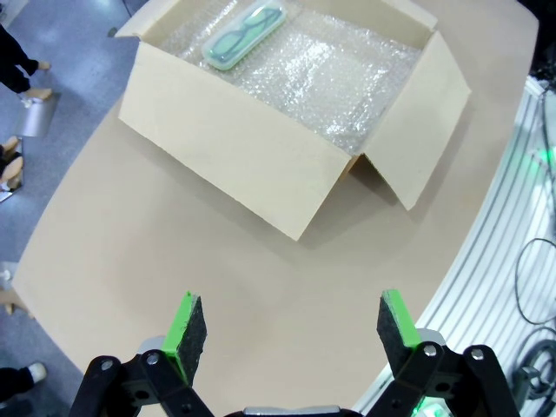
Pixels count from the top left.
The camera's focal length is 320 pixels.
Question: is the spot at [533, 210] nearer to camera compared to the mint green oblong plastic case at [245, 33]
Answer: No.

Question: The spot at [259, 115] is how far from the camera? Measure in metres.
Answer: About 0.360 metres.

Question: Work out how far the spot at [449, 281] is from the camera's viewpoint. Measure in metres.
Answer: About 0.548 metres.

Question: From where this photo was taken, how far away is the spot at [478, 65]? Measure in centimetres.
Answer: About 46.4 centimetres.

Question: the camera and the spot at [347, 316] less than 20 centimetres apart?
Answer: No.

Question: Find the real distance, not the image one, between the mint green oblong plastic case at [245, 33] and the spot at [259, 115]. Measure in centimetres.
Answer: About 18.8 centimetres.

